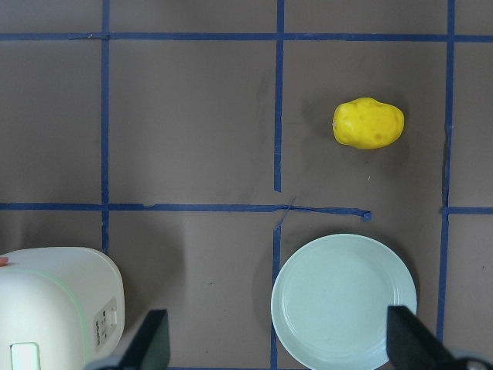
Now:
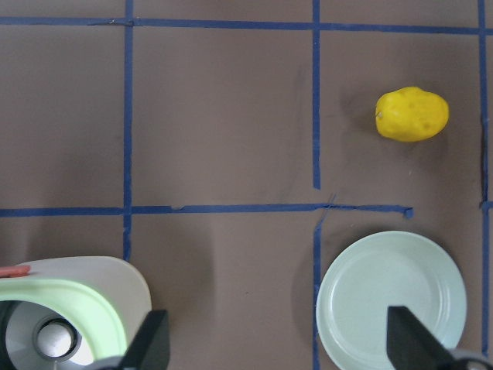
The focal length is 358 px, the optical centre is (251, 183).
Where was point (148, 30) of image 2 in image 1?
[123, 43]
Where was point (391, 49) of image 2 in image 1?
[354, 57]
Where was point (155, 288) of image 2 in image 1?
[129, 276]
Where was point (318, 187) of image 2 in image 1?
[279, 190]
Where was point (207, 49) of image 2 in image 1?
[177, 60]
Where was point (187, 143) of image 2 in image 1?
[158, 147]
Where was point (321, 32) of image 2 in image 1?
[285, 42]
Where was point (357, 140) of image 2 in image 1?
[317, 146]
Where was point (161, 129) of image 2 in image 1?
[134, 135]
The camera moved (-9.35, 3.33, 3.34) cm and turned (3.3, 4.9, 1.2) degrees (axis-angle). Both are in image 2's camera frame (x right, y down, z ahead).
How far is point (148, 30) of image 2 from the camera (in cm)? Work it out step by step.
Same point in image 1: (123, 43)
Lens distortion: small
With the camera's turn undone = (123, 43) rotated by (-3.3, -4.9, -1.2) degrees = (88, 65)
Parallax in x = 88 - 148 = -60 px
Pixels from centre = 88 - 251 = -163 px
Depth = (focal length · move right - pixels from centre · move ahead) / parallax = (358 · (-9.35) - (-163) · 3.34) / (-60) = (-3347.3 - (-544.42)) / (-60) = -2802.88 / (-60) = 46.7 cm
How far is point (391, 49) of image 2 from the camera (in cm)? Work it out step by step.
Same point in image 1: (354, 57)
Lens distortion: small
With the camera's turn undone = (354, 57) rotated by (-3.3, -4.9, -1.2) degrees = (318, 80)
Parallax in x = 318 - 391 = -73 px
Pixels from centre = 318 - 251 = 67 px
Depth = (focal length · move right - pixels from centre · move ahead) / parallax = (358 · (-9.35) - 67 · 3.34) / (-73) = (-3347.3 - 223.78) / (-73) = -3571.08 / (-73) = 48.9 cm
